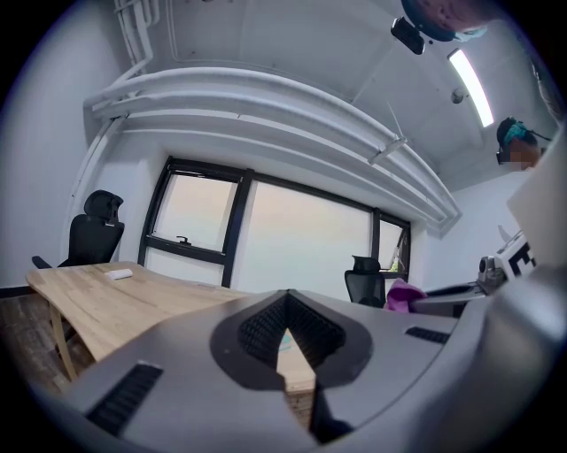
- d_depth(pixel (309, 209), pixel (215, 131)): 0.48 metres
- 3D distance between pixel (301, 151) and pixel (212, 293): 1.27 metres
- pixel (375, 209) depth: 1.59 metres
